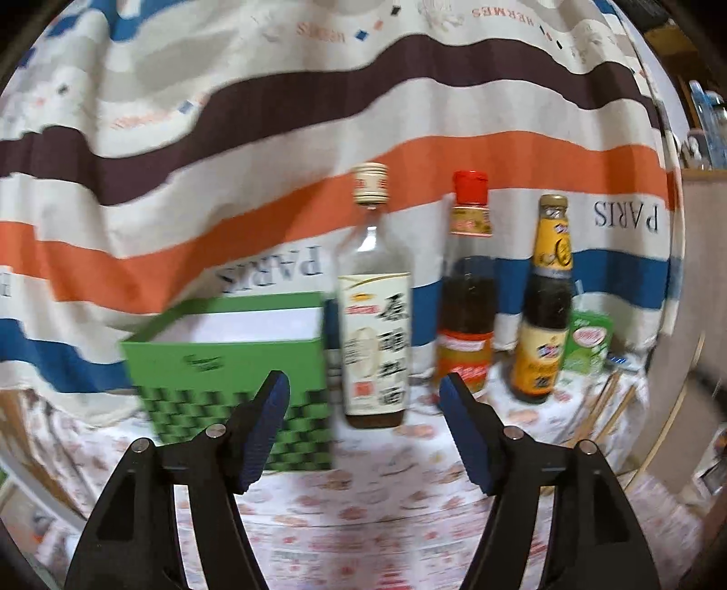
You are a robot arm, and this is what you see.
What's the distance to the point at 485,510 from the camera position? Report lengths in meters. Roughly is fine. It's about 0.27 meters away.
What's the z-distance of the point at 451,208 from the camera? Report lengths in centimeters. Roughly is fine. Approximately 25 centimeters.
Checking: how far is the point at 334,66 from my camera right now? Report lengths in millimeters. I'd say 223 millimeters.
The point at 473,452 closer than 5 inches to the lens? yes
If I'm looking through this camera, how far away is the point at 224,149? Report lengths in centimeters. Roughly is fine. Its depth is about 19 centimeters.
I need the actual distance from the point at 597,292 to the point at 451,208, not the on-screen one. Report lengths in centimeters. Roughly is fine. Close to 27 centimeters.
